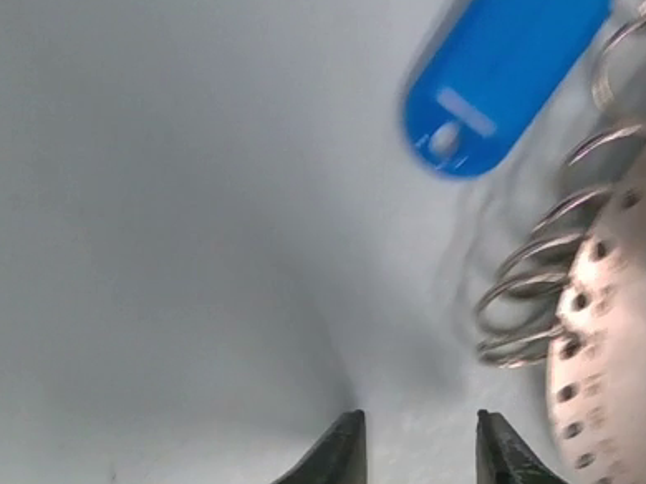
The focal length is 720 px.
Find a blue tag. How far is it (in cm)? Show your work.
Pixel: (517, 42)
Endpoints: (461, 16), (557, 85)
Size in pixels = sqrt((557 - 461)**2 + (85 - 16)**2) = 118 px
Physical size ~ 2.1 cm
Distance from the camera = focal length * physical size / size in pixels = 720 * 2.1 / 118 = 12.8 cm
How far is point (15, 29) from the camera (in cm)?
9.9
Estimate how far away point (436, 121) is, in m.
0.122
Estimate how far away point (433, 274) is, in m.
0.138
